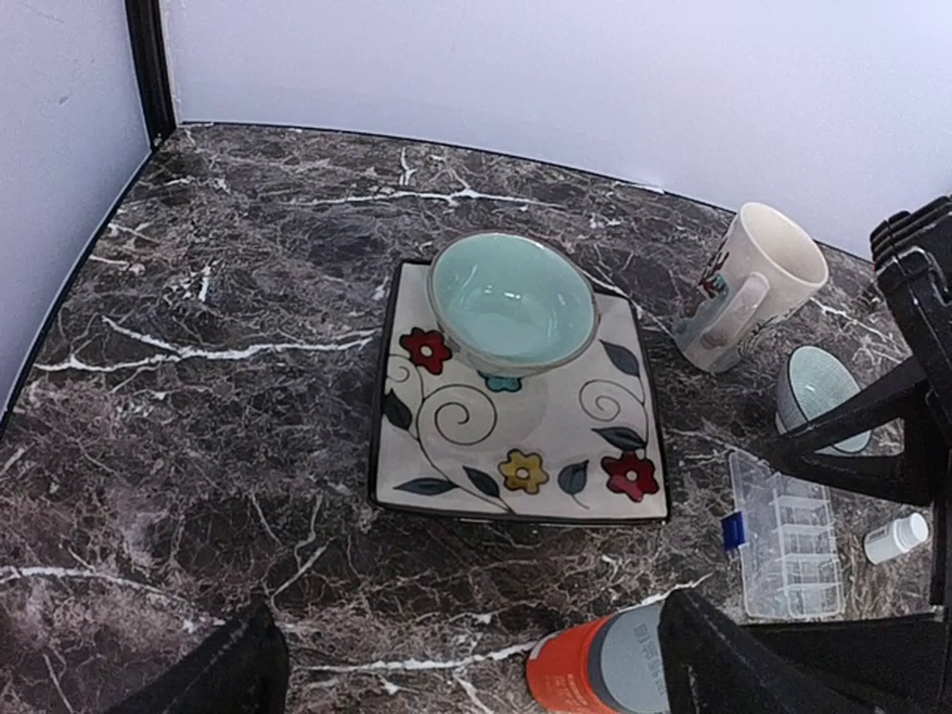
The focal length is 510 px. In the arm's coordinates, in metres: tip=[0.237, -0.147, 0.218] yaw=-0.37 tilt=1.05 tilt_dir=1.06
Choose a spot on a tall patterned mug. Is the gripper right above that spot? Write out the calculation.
Tall patterned mug: pixel (751, 284)
Spot straight below the gripper: (390, 657)
Gap right in the picture ≈ 0.226 m
Gap up in the picture ≈ 0.219 m
Picture right, in the arm's axes = (cos(yaw), sin(yaw)) = (cos(-0.37), sin(-0.37)) = (0.932, -0.362)
Picture up, in the arm's axes = (-sin(yaw), cos(yaw)) = (0.362, 0.932)
Move = gap right × picture right + gap up × picture up = 0.226 × (0.932, -0.362) + 0.219 × (0.362, 0.932) = (0.290, 0.122) m
Target = tip + move = (0.237, -0.147) + (0.290, 0.122) = (0.527, -0.025) m
Distance to move = √(0.290² + 0.122²) = 0.315 m
Lined up (within 0.02 m)? 0.315 ≥ 0.02, so no
